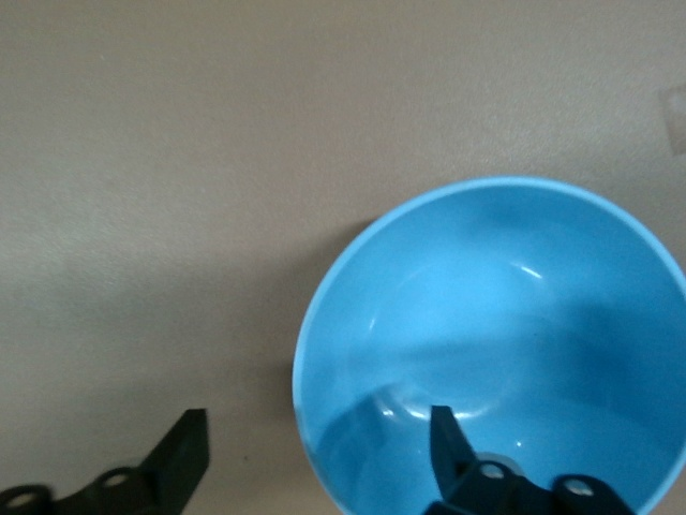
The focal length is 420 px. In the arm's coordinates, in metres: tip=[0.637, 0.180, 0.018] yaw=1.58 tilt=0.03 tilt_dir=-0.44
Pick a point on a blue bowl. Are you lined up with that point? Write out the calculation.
Blue bowl: pixel (516, 303)
Where the gripper would land: (320, 419)
Gap right in the image ≈ 0.085 m
Gap up in the image ≈ 0.040 m
Image right, in the arm's axes = (cos(yaw), sin(yaw)) = (cos(1.58), sin(1.58)) = (-0.009, 1.000)
Image up, in the arm's axes = (-sin(yaw), cos(yaw)) = (-1.000, -0.009)
Move = gap right · image right + gap up · image up = 0.085 · (-0.009, 1.000) + 0.040 · (-1.000, -0.009) = (-0.041, 0.085) m
Goal = tip + move = (0.637, 0.180) + (-0.041, 0.085) = (0.596, 0.265) m
Length of the move = √((-0.041)² + 0.085²) = 0.094 m
Lined up (within 0.02 m)? 0.094 ≥ 0.02, so no
